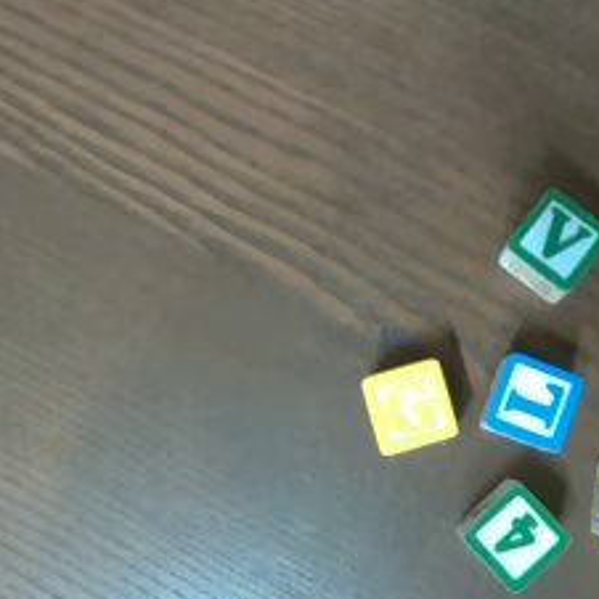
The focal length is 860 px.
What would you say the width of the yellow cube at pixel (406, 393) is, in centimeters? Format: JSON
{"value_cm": 3.0}
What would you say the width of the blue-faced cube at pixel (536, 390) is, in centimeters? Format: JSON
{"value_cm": 3.2}
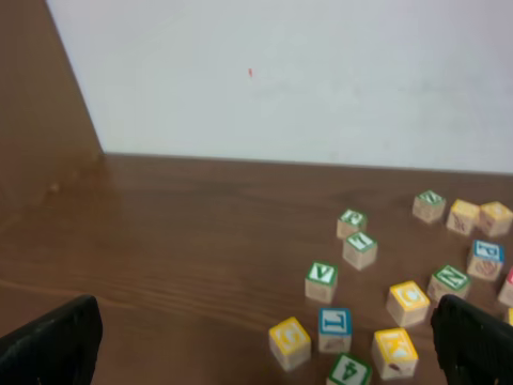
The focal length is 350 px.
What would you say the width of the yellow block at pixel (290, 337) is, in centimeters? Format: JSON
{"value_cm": 2.9}
